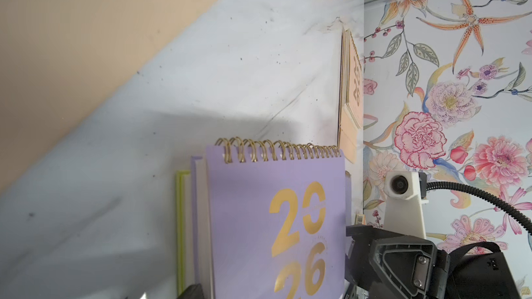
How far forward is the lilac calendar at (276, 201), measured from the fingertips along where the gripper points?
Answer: Around 1.5in to go.
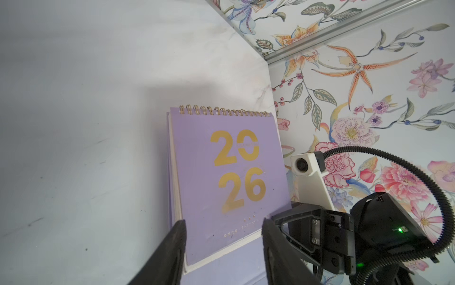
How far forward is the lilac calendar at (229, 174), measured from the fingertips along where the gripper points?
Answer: Around 2.8in to go.
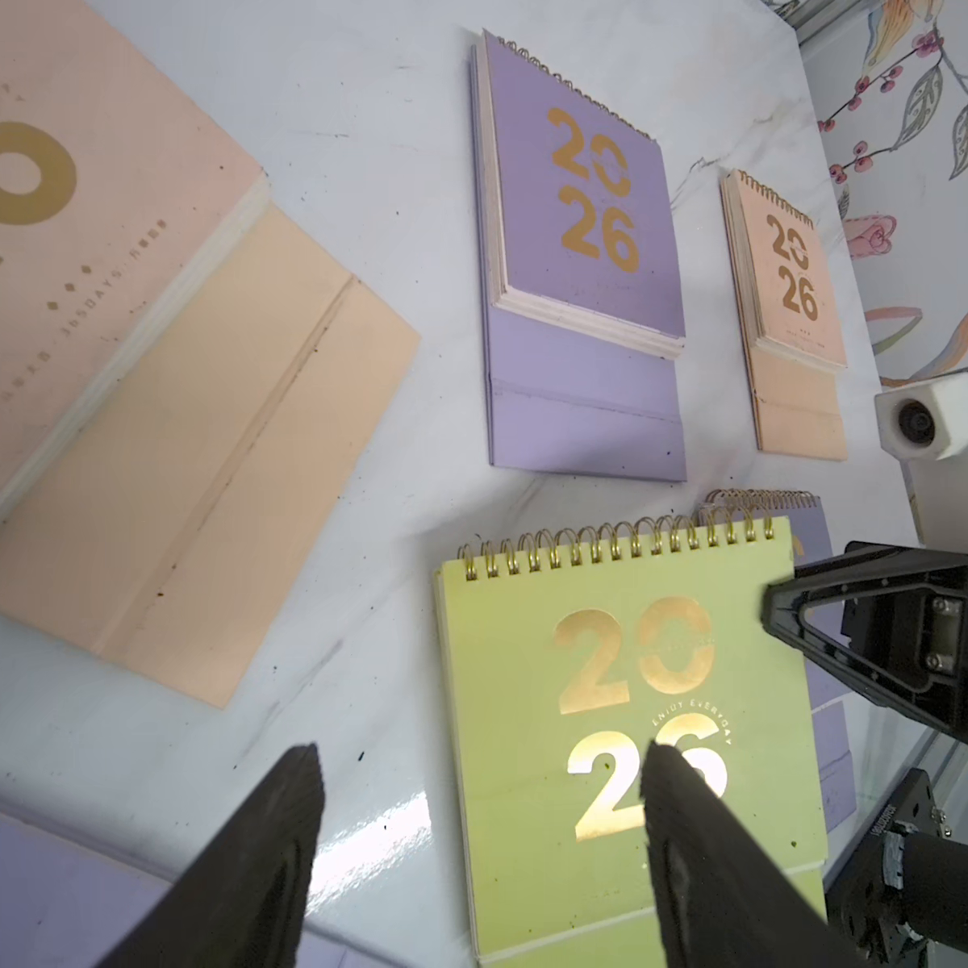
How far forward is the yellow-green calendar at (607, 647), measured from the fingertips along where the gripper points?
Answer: Around 3.9in to go.
